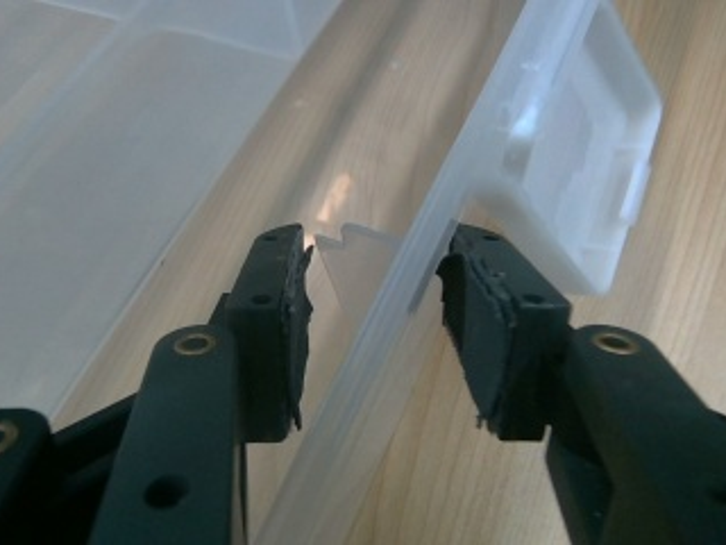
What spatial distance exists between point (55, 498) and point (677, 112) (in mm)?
245

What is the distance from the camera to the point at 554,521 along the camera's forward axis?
14.8 centimetres

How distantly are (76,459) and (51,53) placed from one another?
292 millimetres

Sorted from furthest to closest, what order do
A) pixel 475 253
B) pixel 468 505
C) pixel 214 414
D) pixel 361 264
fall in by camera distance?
1. pixel 361 264
2. pixel 468 505
3. pixel 475 253
4. pixel 214 414

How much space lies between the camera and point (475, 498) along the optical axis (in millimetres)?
152

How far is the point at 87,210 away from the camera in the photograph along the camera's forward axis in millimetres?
220

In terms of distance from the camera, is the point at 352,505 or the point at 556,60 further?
the point at 352,505

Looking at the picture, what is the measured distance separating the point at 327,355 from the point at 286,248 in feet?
0.288

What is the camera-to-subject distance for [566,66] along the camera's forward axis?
4.10 inches

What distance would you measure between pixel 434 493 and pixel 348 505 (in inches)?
1.07

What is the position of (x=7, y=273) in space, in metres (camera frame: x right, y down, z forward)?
(-0.157, 0.000, 0.209)

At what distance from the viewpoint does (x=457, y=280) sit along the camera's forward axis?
9.8 centimetres

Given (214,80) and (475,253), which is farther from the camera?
(214,80)

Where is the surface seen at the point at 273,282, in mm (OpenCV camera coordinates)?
(-15, 2, 84)

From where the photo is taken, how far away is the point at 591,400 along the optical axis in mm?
66

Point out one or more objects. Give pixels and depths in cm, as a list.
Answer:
- white latch (575, 160): 12.4 cm

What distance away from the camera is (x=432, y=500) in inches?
6.04

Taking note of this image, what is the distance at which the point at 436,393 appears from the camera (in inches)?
6.61
